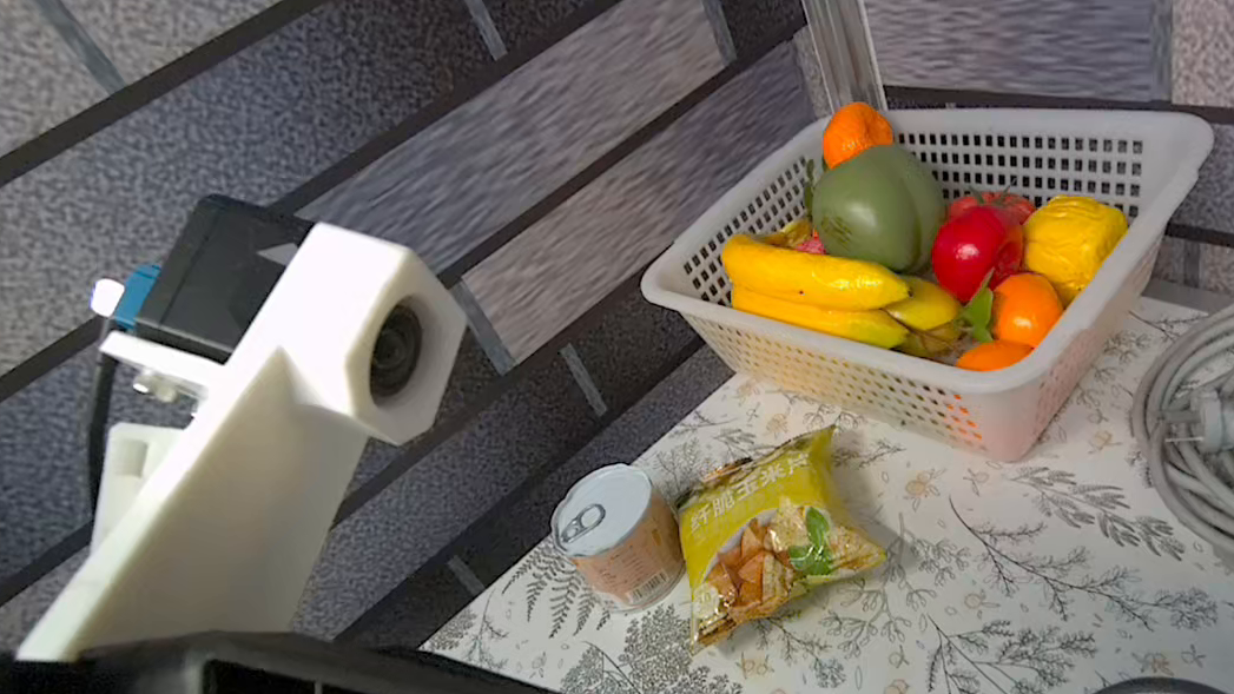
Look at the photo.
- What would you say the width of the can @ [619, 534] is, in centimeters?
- around 7.1 centimeters
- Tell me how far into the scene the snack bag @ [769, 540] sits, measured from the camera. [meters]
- around 0.486 meters
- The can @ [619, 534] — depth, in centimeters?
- around 51.1 centimeters
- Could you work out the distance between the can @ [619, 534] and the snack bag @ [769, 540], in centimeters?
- around 9.8 centimeters
